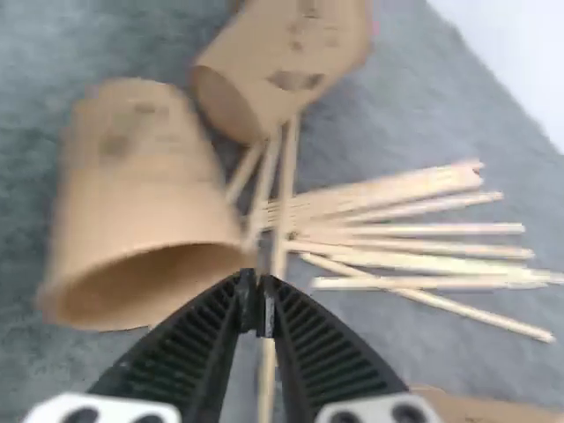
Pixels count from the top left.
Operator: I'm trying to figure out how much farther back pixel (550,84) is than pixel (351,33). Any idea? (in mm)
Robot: 149 millimetres.
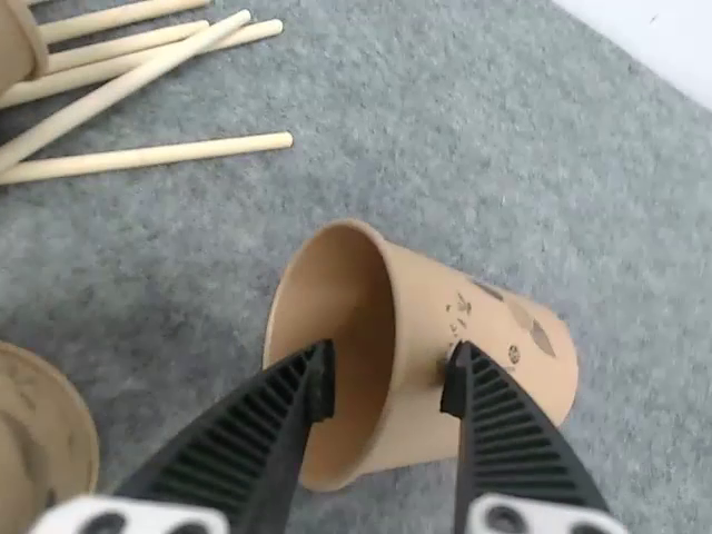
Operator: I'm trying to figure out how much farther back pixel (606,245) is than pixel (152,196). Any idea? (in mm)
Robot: 114 millimetres.
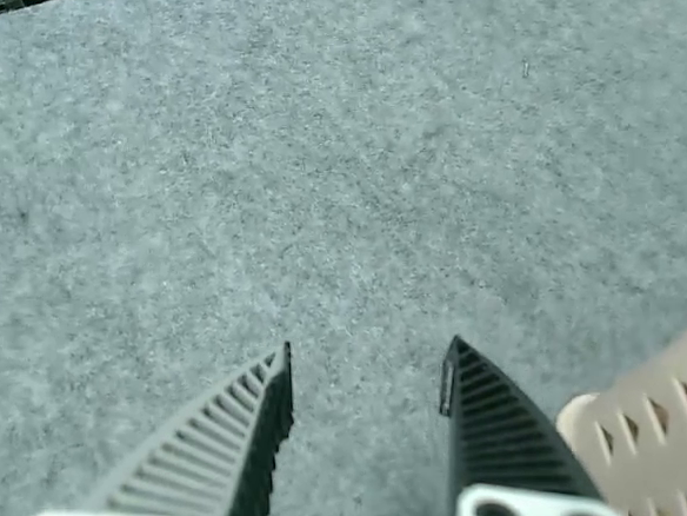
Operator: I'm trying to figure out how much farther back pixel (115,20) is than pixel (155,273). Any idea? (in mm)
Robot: 47 millimetres.
